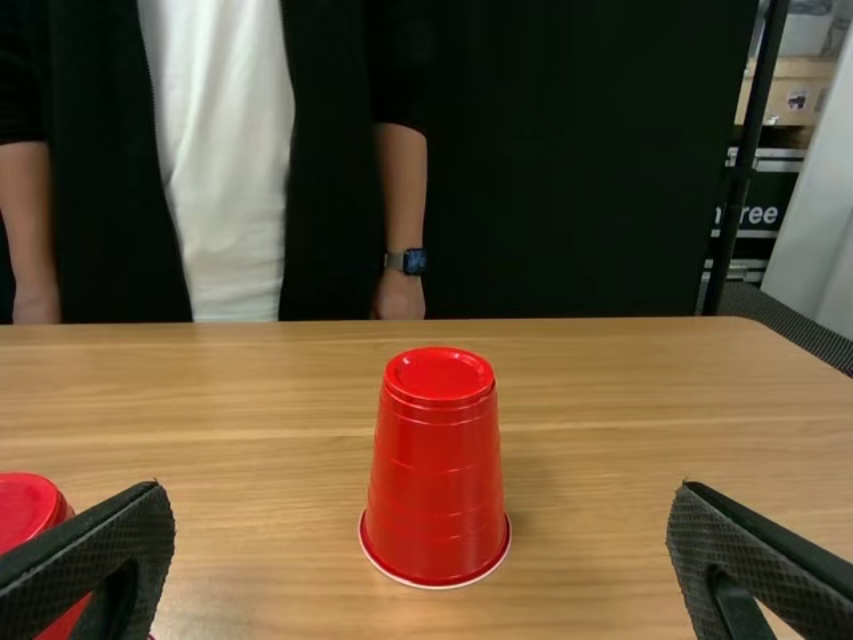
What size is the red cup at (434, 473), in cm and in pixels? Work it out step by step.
Actual span ≈ 13.7 cm
Edges: (434, 348), (434, 588)
Span in the image = 588 − 348 = 240 px
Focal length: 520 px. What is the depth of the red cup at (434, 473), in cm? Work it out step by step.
Distance = focal length × actual span ÷ span in the image = 520 × 13.7 ÷ 240 = 29.7 cm
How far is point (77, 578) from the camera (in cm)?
7.0
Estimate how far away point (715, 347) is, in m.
0.57
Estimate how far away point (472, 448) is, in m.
0.28
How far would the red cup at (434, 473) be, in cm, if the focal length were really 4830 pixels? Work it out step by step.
Distance = focal length × actual span ÷ span in the image = 4830 × 13.7 ÷ 240 = 275.7 cm
